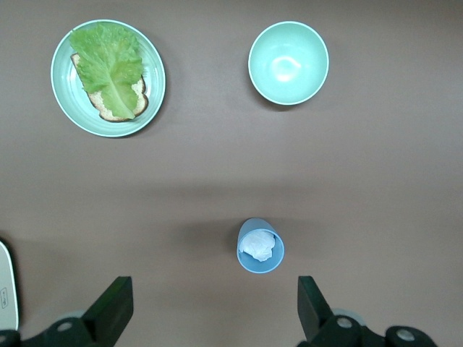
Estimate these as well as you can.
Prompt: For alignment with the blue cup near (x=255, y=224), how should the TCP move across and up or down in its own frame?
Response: right 1.9 in, then down 2.2 in

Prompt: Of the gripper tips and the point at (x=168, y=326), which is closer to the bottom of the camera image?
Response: the point at (x=168, y=326)

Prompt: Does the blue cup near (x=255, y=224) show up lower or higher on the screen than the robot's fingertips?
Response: higher

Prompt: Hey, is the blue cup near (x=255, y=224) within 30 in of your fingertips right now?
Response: yes

